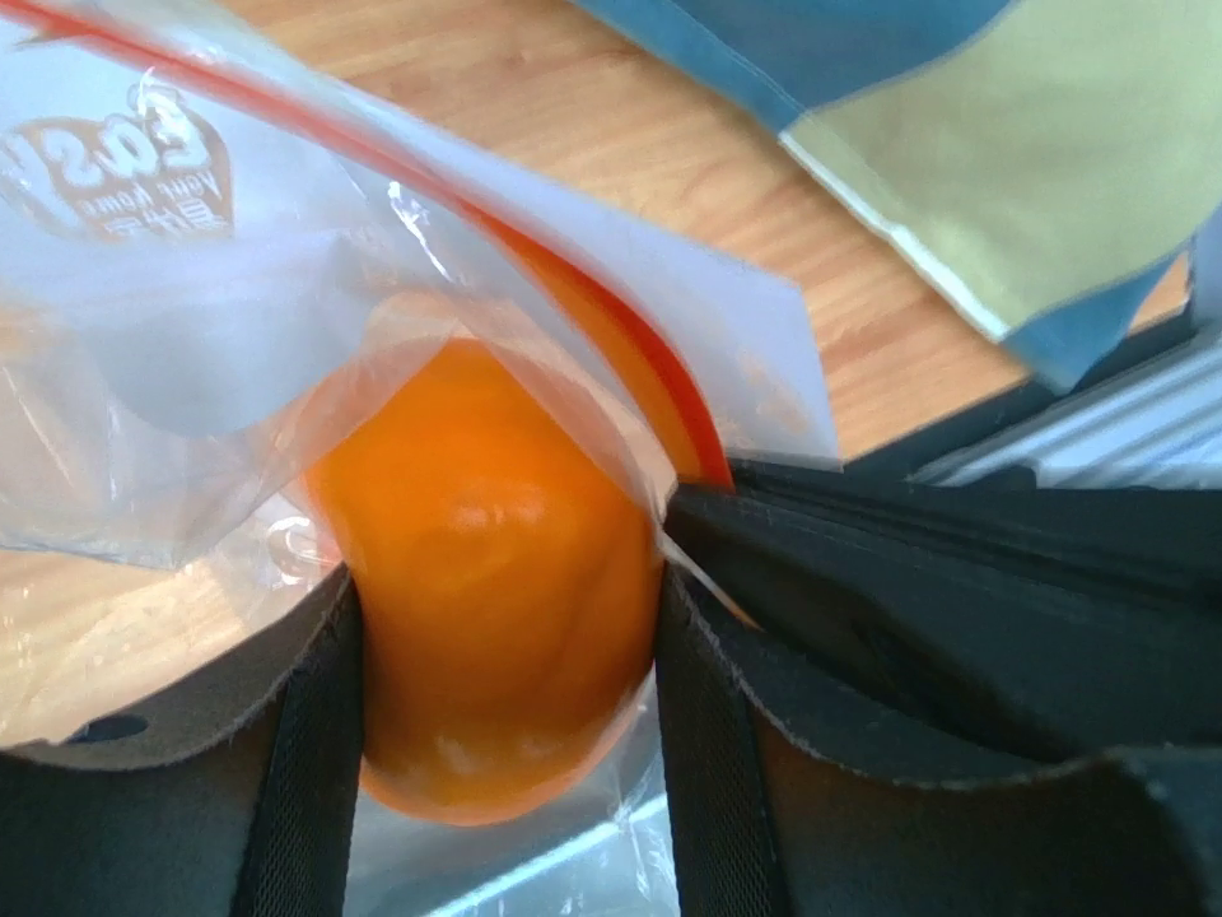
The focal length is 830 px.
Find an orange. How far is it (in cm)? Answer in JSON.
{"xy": [491, 533], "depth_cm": 11.4}
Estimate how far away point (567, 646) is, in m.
0.118
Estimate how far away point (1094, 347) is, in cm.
48.8
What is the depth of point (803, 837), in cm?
7.3
